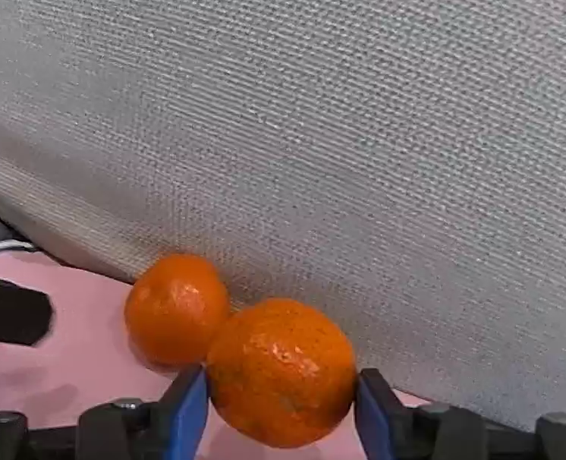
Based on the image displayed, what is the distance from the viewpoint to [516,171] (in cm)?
17.4

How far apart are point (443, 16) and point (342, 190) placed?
71mm

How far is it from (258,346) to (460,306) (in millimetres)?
105

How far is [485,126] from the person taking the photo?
0.17m

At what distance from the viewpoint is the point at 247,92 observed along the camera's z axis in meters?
0.19

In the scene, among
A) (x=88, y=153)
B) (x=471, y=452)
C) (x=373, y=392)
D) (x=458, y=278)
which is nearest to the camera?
(x=471, y=452)

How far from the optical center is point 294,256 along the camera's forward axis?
21.9cm

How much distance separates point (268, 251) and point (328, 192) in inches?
1.48

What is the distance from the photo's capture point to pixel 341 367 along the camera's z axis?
13.0cm

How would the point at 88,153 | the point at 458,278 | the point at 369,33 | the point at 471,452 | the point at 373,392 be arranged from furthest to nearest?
the point at 88,153 > the point at 458,278 > the point at 369,33 > the point at 373,392 > the point at 471,452

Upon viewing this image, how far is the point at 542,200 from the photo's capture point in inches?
6.88

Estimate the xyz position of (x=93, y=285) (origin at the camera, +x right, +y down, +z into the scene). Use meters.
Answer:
(-0.090, 0.026, 0.254)

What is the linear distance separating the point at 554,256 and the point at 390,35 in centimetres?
9.5

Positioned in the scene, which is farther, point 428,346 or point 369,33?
point 428,346

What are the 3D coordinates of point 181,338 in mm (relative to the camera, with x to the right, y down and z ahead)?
(-40, 42, 215)

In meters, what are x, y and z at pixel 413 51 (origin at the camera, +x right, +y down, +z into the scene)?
(0.041, -0.057, 0.170)

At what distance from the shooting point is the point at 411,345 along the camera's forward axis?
22.1 centimetres

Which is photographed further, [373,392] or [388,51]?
[388,51]

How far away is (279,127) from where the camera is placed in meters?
0.20

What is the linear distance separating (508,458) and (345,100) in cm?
13.1

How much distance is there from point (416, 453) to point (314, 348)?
0.04 meters

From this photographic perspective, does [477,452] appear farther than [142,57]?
No

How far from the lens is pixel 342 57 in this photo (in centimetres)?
17.8
